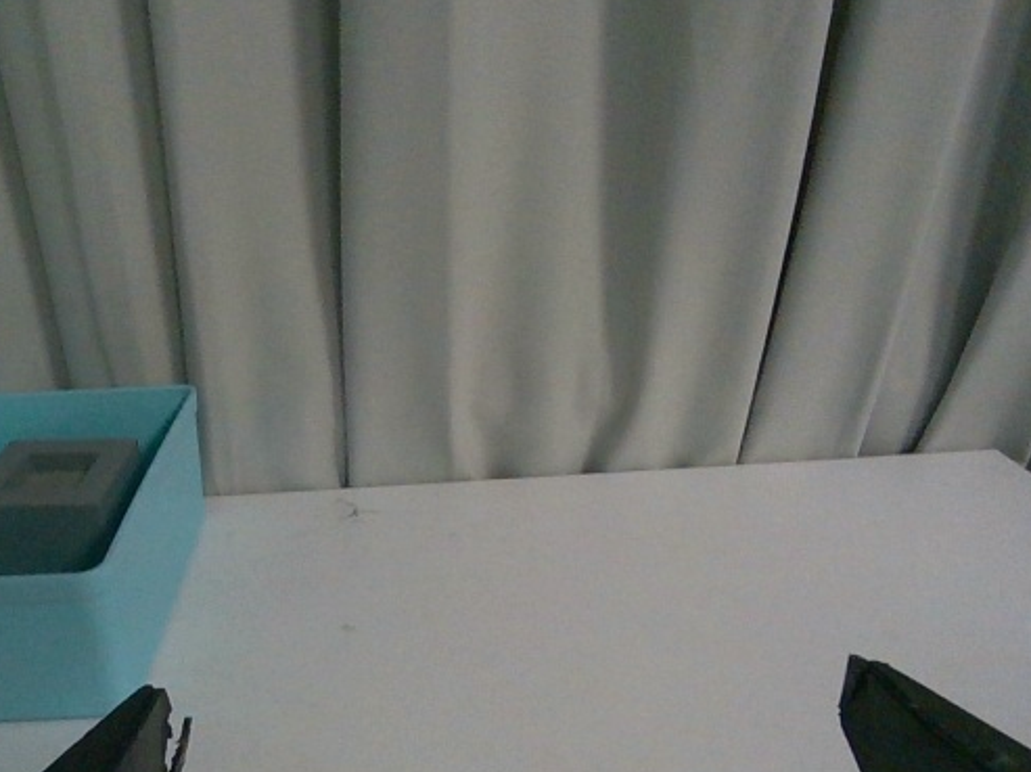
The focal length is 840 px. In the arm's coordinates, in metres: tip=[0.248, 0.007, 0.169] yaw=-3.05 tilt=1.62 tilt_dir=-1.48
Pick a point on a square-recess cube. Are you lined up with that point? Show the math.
Square-recess cube: at (40, 511)
Where the gripper would land if it went straight down: below the picture
Offset right in the picture ≈ -0.231 m
Offset up in the picture ≈ 0.353 m
Picture right, in the arm's axes = (cos(yaw), sin(yaw)) = (cos(-3.05), sin(-3.05)) = (-0.996, -0.091)
Picture up, in the arm's axes = (-sin(yaw), cos(yaw)) = (0.091, -0.996)
Move = offset right × picture right + offset up × picture up = -0.231 × (-0.996, -0.091) + 0.353 × (0.091, -0.996) = (0.262, -0.331) m
Goal = tip + move = (0.248, 0.007) + (0.262, -0.331) = (0.510, -0.324) m
Distance to move = √(0.262² + (-0.331)²) = 0.422 m
Lined up (within 0.02 m)? 0.422 ≥ 0.02, so no
